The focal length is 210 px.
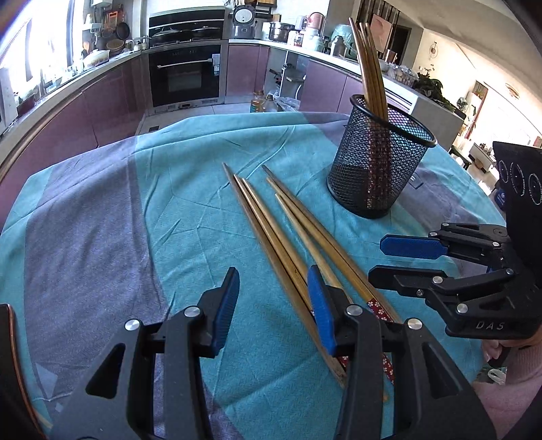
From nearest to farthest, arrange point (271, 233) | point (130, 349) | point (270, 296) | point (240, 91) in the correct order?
point (130, 349), point (270, 296), point (271, 233), point (240, 91)

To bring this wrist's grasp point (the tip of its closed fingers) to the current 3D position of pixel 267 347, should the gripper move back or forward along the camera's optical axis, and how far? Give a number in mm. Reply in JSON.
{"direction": "back", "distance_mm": 22}

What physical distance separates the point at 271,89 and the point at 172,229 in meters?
1.954

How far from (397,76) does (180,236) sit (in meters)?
1.111

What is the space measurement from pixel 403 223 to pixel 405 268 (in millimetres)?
103

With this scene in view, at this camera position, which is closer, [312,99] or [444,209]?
[444,209]

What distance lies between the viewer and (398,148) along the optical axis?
132 millimetres

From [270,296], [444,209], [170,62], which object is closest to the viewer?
[270,296]

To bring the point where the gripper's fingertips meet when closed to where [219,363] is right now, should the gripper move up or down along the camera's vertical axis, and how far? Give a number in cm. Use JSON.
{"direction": "down", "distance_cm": 5.0}

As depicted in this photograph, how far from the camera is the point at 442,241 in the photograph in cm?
12.7

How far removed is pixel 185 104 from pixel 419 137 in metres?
2.346

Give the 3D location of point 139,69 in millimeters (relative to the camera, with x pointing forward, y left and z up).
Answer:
(1293, 1275, 1426)

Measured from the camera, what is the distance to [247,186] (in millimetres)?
192

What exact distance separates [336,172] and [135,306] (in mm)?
206

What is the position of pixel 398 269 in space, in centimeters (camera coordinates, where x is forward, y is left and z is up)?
(11.4, -8.0, -3.2)

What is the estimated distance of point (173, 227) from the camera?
0.501ft

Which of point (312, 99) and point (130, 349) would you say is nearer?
point (130, 349)

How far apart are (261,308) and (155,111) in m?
2.380

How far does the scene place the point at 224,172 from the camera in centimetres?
20.1

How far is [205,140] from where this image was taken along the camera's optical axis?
0.721 feet

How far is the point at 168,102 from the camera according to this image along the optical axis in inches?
69.47

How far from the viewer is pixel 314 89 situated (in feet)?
3.590

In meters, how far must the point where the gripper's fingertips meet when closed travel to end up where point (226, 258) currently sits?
0.036

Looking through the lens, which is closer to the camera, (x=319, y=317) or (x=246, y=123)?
(x=319, y=317)

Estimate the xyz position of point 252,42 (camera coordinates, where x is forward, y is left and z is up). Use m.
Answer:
(1.540, 0.205, 1.781)

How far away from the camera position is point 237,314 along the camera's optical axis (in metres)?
0.120

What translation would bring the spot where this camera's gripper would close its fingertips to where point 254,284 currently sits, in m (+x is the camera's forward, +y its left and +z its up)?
(0.005, 0.012, -0.009)
